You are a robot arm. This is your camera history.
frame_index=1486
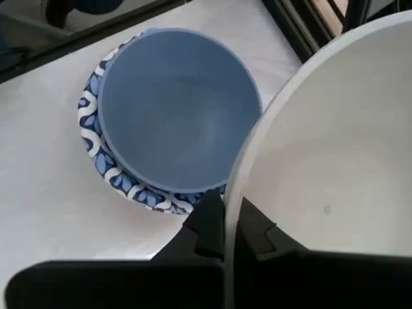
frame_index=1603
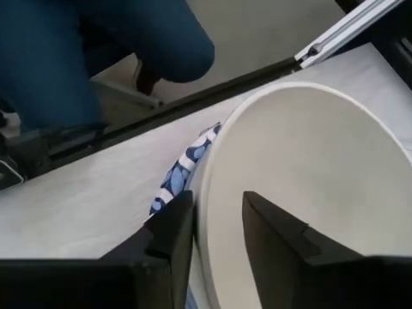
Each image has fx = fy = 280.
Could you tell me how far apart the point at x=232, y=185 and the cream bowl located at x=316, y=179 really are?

approx. 63 millimeters

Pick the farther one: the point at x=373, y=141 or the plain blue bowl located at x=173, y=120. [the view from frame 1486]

the plain blue bowl located at x=173, y=120

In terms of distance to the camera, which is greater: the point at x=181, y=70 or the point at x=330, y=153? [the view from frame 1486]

the point at x=181, y=70

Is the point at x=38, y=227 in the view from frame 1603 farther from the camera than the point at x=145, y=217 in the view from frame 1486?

no

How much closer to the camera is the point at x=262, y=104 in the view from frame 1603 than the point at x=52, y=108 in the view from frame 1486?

148 millimeters

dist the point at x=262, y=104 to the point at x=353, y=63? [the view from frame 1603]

approx. 249 millimeters

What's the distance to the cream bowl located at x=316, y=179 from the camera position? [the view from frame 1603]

approx. 177 millimeters

